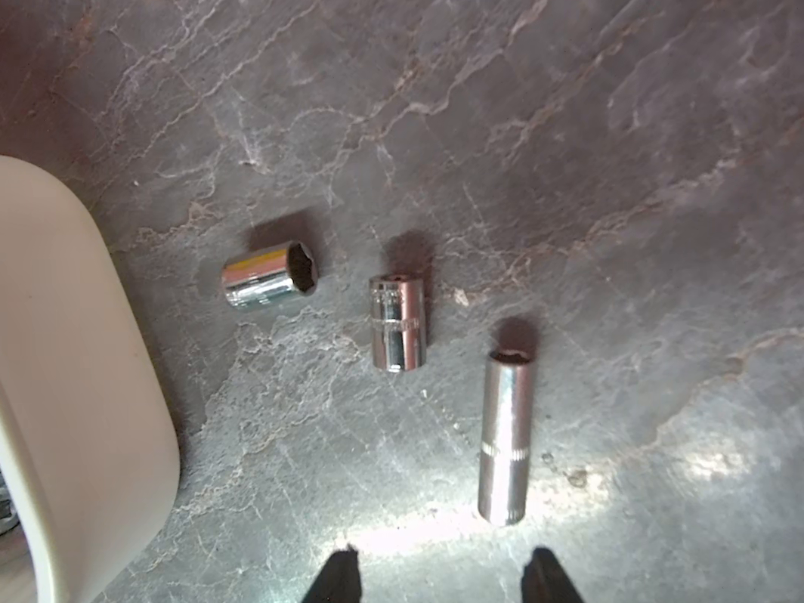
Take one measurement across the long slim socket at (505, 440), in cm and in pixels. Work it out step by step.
Physical size ≈ 5.0 cm
Endpoints: (499, 525), (512, 349)
Apparent size = sqrt((512 - 499)^2 + (525 - 349)^2) = 176 px
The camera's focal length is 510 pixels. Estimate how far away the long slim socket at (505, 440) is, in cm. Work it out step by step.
Depth = focal length * physical size / apparent size = 510 * 5.0 / 176 = 14.5 cm
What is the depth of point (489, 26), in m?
0.145
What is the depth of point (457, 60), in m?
0.148
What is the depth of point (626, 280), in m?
0.147
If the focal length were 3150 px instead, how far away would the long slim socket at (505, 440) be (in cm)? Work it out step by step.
Depth = focal length * physical size / apparent size = 3150 * 5.0 / 176 = 89.5 cm
